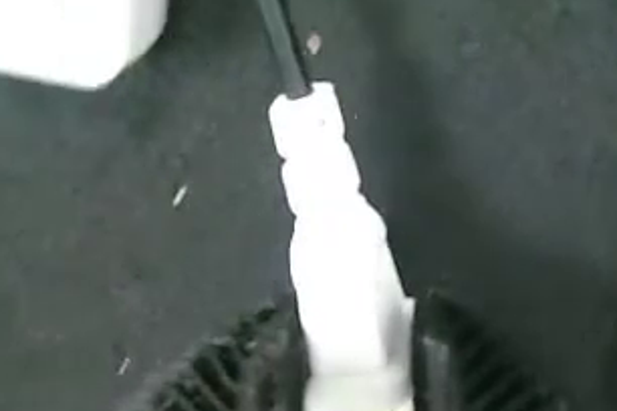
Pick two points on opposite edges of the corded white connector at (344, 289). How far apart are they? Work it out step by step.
Physical size: about 1.4 cm
Edges: (296, 295), (401, 282)
Size in the image = sqrt((401 - 296)^2 + (295 - 282)^2) = 106 px
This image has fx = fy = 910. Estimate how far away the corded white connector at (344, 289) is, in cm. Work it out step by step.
Depth = focal length * physical size / size in the image = 910 * 1.4 / 106 = 12.0 cm
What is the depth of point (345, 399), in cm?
12.4
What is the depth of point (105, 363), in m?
0.146
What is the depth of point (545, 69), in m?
0.124
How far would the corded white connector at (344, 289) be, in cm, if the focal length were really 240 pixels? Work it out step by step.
Depth = focal length * physical size / size in the image = 240 * 1.4 / 106 = 3.2 cm
